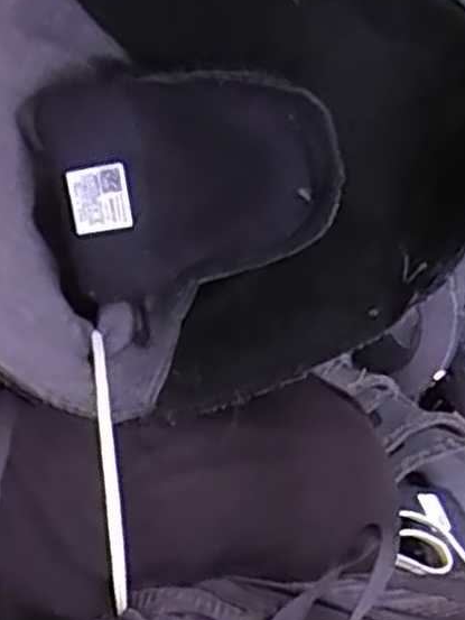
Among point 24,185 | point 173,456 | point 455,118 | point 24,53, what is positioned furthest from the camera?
point 24,185

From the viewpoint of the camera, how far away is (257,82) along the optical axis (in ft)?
1.063

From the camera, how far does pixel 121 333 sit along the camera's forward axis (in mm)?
398

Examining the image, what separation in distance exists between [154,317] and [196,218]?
0.161ft

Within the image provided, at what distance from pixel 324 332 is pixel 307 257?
34mm

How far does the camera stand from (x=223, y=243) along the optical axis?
359 mm

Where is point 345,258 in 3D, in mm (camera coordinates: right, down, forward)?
(41, -18, 322)

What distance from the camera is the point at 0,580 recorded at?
1.056 ft

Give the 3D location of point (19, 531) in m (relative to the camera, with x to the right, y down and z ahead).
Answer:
(-0.081, 0.084, 0.323)

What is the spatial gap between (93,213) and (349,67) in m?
0.126

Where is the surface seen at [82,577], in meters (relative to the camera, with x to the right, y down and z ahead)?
(-0.057, 0.101, 0.318)

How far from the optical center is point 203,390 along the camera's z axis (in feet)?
1.091

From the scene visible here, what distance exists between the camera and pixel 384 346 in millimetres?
689

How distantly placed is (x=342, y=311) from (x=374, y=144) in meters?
0.063

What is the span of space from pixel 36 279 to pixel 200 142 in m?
0.108

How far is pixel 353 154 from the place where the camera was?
0.337 meters

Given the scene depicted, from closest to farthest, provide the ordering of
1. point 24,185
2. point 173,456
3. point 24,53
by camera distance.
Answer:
1. point 173,456
2. point 24,53
3. point 24,185

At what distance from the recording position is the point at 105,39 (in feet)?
1.215

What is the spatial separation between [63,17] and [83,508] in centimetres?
19.4

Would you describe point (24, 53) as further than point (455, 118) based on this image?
Yes

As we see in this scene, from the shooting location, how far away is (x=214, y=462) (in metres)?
0.346

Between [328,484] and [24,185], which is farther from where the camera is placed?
[24,185]
